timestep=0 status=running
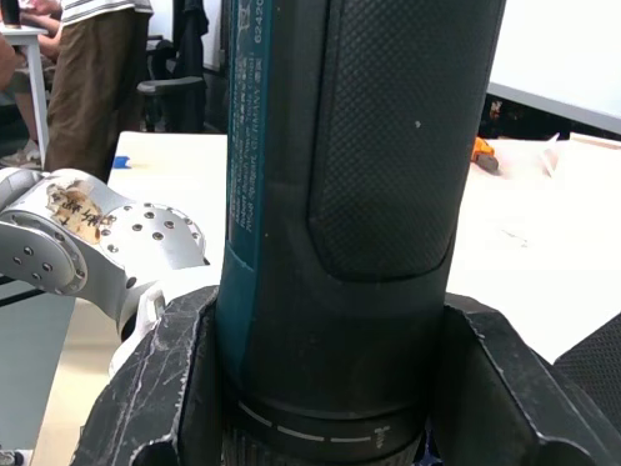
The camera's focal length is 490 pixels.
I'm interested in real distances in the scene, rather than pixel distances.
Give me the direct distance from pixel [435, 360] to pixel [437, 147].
36 millimetres

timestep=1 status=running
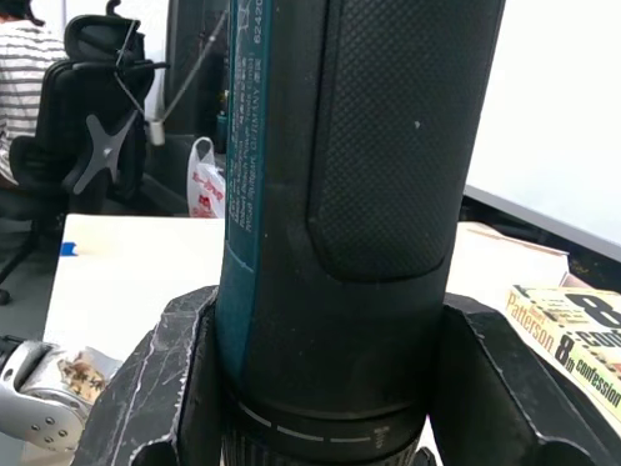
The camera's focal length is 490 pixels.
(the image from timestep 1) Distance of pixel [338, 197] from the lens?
62 millimetres

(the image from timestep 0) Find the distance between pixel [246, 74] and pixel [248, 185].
14 millimetres

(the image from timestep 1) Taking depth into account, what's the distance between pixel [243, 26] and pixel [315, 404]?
52 millimetres

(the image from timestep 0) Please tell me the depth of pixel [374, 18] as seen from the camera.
57 millimetres

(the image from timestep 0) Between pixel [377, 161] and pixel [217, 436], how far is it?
49 millimetres

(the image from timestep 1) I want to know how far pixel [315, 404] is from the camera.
72 millimetres

